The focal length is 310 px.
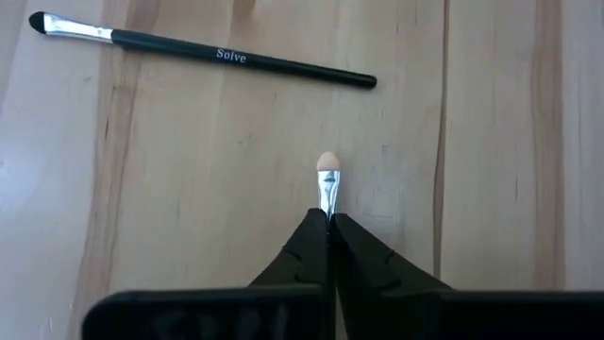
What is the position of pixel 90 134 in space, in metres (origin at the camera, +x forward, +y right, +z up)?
(0.117, -0.083, 0.015)

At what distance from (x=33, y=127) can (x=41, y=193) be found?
26mm

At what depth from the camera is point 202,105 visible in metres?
0.117

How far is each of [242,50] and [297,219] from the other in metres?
0.069

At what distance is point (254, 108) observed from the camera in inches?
4.56

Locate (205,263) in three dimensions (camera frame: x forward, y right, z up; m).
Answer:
(0.110, -0.036, -0.033)

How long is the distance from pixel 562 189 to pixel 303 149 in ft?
0.311

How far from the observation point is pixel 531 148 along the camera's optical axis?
111mm

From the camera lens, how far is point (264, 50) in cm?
11.8

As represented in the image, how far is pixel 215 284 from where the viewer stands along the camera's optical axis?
109mm

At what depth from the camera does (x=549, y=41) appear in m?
0.115

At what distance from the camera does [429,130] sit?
0.113 m

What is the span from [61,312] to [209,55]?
0.109 m

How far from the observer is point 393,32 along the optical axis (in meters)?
0.117
